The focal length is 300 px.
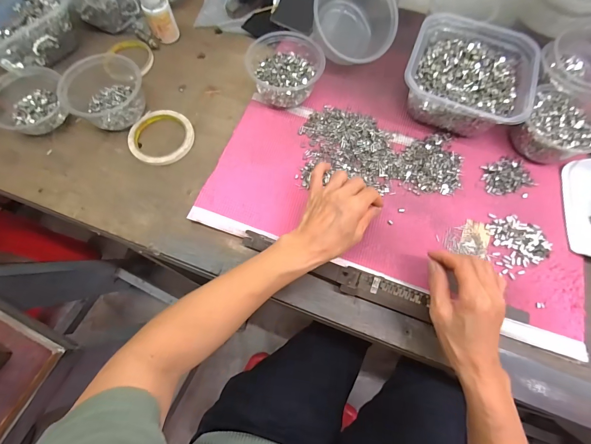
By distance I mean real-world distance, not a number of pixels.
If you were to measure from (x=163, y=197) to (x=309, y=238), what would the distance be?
0.776 feet

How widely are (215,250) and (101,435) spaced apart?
0.231m

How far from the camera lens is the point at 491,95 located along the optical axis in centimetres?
44.5

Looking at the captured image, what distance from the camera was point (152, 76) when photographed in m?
0.519

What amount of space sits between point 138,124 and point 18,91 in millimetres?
206

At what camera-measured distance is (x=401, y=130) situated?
47.8 centimetres

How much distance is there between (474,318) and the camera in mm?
295

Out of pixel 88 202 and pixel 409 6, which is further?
pixel 409 6

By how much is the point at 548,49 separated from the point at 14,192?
2.701ft

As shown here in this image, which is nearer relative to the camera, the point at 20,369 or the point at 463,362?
the point at 463,362

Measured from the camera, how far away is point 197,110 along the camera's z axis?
0.497 meters

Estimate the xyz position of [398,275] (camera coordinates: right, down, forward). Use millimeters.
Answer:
(134, 70, 393)

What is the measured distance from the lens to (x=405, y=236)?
1.362ft

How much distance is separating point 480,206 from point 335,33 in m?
0.374

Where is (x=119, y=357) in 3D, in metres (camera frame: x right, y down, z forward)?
(-0.173, 0.133, 0.297)

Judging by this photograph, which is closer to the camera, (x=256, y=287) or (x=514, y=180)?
(x=256, y=287)

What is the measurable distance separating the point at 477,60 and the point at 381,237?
317 millimetres

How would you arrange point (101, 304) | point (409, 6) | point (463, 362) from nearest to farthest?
point (463, 362), point (409, 6), point (101, 304)

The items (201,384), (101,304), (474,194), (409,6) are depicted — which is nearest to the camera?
(474,194)

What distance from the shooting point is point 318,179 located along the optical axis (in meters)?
0.381

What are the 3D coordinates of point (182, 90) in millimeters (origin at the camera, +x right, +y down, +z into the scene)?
(-192, -224, 514)

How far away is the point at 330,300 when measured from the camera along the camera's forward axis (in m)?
0.397

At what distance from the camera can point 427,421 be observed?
456 millimetres
